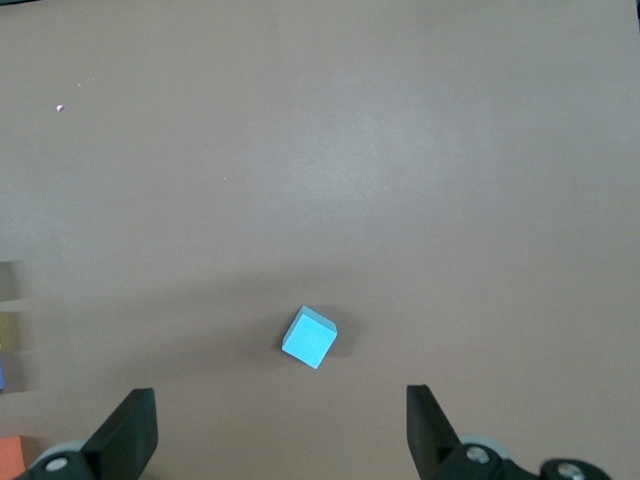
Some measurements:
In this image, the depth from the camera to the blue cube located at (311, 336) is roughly 61.3 cm.
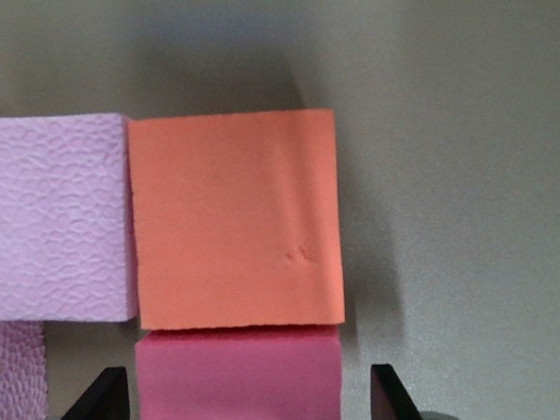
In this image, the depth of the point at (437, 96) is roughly 17.4 cm.
